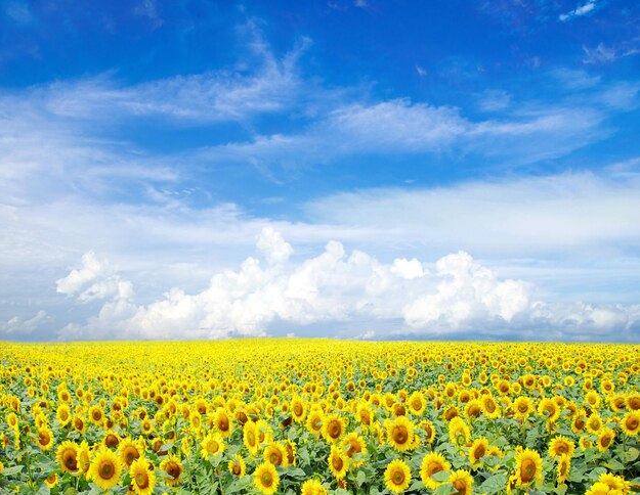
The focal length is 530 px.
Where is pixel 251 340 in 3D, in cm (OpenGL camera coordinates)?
(-823, -1116, -6404)

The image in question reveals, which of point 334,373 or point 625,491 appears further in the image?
point 334,373

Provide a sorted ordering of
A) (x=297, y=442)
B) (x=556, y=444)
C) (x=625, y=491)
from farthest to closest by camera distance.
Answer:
(x=297, y=442) → (x=556, y=444) → (x=625, y=491)

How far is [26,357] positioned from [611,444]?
32720mm

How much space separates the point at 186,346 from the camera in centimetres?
5063

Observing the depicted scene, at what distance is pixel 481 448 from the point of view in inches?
241

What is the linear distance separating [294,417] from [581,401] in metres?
6.97

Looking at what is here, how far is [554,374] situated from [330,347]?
21.4 m

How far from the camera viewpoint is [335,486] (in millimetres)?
6690

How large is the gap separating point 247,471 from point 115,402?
604cm

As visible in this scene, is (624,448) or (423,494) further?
(624,448)

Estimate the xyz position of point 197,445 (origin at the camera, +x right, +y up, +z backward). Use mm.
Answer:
(-1834, -2963, -7962)

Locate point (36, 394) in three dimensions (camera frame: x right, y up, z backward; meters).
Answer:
(-8.79, -4.57, -16.53)

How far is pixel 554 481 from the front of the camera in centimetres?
615

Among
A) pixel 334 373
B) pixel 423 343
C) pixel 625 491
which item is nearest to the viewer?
pixel 625 491

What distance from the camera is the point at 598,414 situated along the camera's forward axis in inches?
320

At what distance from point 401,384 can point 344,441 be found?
41.2 feet

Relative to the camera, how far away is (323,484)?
607 centimetres

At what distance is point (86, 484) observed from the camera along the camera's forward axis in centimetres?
721

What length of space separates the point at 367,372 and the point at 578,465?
13.9 metres

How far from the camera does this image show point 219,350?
40.7 meters

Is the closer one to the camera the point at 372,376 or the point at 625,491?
the point at 625,491

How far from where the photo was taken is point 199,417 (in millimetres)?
8142
